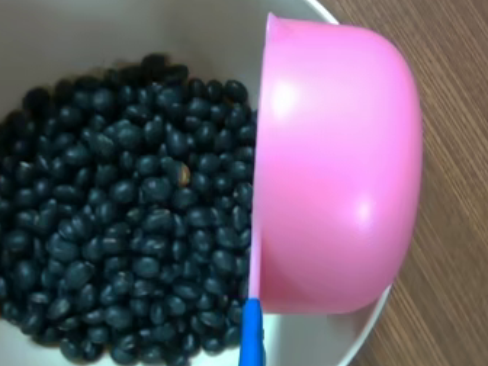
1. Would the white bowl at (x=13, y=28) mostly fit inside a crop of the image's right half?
No
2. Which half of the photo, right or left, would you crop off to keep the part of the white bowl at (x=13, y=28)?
Right
